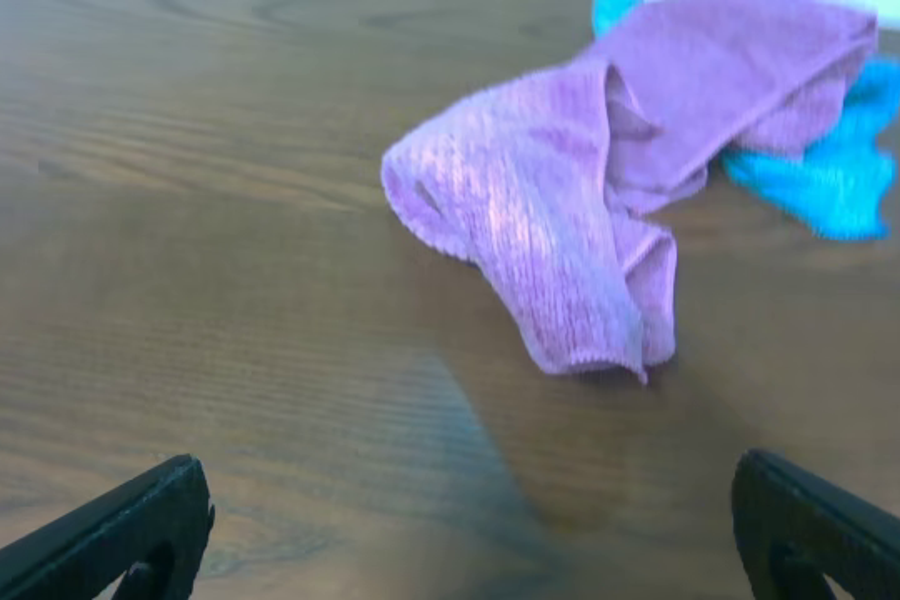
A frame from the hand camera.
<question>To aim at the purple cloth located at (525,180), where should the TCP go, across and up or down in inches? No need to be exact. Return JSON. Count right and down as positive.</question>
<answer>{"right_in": 1, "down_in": -1}</answer>
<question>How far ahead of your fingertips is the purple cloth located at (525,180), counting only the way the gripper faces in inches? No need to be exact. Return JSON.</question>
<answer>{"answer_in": 7}</answer>
